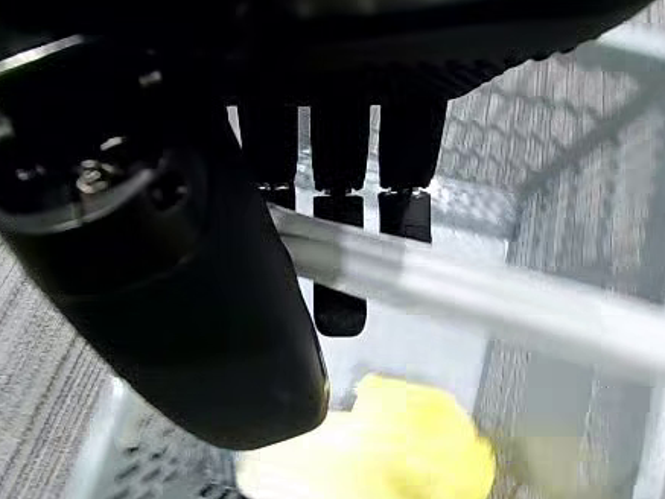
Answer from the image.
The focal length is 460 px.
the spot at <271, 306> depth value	8.5 cm
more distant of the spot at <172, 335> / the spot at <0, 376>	the spot at <0, 376>
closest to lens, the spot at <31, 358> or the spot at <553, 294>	the spot at <553, 294>
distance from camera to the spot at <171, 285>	6.9 cm
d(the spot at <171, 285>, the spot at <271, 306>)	2.2 cm
